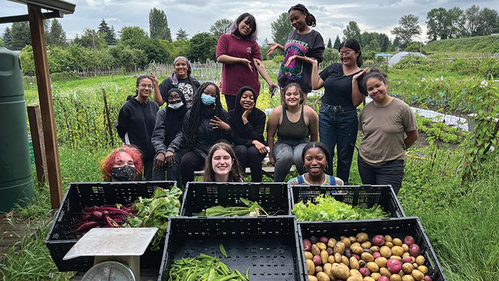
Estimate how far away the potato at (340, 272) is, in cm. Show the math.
Endpoints: (330, 271), (350, 271)
True size ≈ 11.5 cm
Size in pixels = 350 - 330 = 20 px
Focal length ≈ 350 px
Depth = focal length × true size / size in pixels = 350 × 11.5 / 20 = 201.2 cm
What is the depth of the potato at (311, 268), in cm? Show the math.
Endpoints: (309, 259), (312, 275)
True size ≈ 9.4 cm
Size in pixels = √((312 - 309)² + (275 - 259)²) = 16 px
Depth = focal length × true size / size in pixels = 350 × 9.4 / 16 = 205.6 cm
